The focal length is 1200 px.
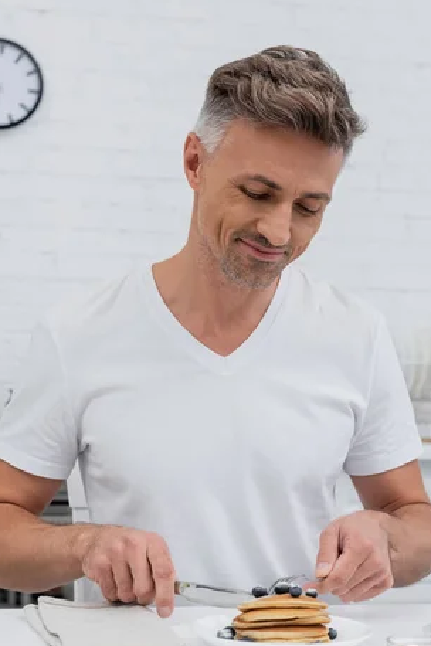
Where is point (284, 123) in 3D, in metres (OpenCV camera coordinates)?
(0.10, -0.29, 1.74)

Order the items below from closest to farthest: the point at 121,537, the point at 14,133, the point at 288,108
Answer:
the point at 121,537 < the point at 288,108 < the point at 14,133

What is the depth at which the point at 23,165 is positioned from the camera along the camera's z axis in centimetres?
391

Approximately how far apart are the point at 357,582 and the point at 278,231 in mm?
528

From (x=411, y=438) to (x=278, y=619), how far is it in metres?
0.69

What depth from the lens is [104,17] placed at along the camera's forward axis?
396 cm

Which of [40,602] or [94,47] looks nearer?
[40,602]

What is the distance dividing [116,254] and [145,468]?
7.17 feet

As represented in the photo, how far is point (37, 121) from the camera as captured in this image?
3924 mm

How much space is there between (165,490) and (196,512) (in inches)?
2.3

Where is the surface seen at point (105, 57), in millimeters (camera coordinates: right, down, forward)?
(-360, -870, 3949)

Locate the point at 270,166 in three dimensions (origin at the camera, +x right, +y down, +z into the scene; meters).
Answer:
(0.08, -0.23, 1.76)

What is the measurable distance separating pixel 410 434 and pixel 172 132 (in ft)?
7.17

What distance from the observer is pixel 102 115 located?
3.94 meters

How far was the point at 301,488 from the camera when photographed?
1.87 meters

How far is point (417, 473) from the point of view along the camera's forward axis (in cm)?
199

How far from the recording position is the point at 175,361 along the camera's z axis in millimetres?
1874

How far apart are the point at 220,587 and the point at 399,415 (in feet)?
1.42

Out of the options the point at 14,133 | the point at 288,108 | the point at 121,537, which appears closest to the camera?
the point at 121,537

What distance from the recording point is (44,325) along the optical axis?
75.2 inches

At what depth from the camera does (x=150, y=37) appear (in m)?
3.98

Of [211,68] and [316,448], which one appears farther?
[211,68]
